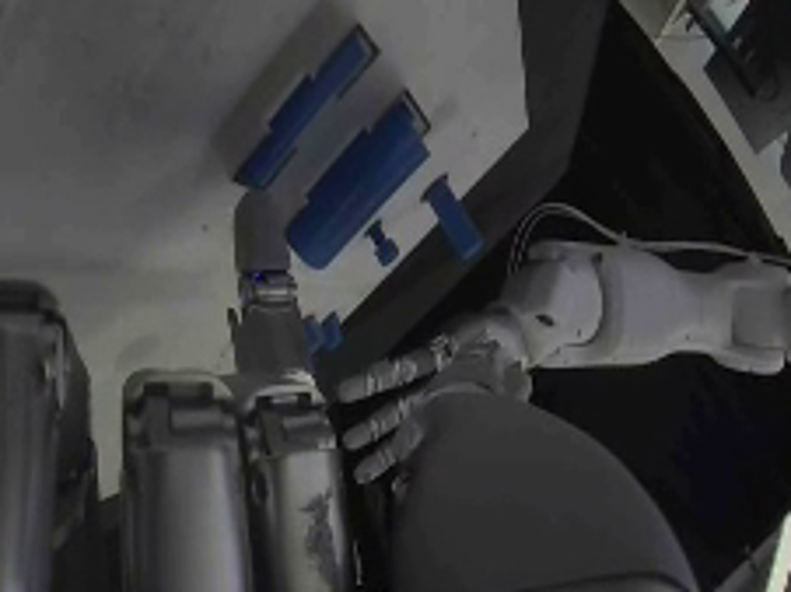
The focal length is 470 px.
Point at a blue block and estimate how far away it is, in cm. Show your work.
Location: (348, 64)
Endpoints: (244, 183), (366, 34)
Span in pixels = √((366 − 244)² + (183 − 34)²) = 193 px
True span ≈ 5.8 cm
Distance = focal length × true span / span in pixels = 470 × 5.8 / 193 = 14.1 cm
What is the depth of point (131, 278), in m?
0.17
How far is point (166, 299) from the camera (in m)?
0.20
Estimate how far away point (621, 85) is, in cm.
115.7
